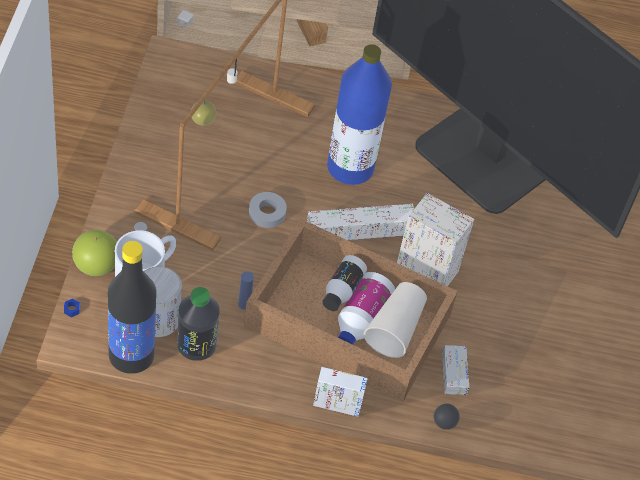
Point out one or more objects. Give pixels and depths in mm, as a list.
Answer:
- ball [446,416]: 2532 mm
- box [435,240]: 2620 mm

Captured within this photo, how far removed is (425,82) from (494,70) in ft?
3.612

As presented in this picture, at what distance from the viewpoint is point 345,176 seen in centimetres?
283.0

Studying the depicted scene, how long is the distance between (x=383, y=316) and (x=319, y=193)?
0.348 m

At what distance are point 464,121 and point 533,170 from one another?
0.165 m

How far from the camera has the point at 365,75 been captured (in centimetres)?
264.0

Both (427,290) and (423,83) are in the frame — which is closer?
(427,290)

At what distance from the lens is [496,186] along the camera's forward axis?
286.6 centimetres

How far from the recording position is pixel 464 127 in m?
2.943

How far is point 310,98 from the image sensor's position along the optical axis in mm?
2959

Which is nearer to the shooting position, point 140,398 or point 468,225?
point 468,225

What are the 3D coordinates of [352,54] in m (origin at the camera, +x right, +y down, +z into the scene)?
(0.080, -0.458, 3.842)

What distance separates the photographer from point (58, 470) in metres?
3.115

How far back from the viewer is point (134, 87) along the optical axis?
2.931 meters

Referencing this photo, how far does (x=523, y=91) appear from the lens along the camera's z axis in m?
2.707

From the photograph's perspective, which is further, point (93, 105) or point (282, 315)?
point (93, 105)

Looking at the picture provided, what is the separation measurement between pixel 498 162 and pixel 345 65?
3.274ft

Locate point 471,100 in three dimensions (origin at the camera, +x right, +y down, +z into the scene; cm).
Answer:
(27.6, -25.4, 283.4)
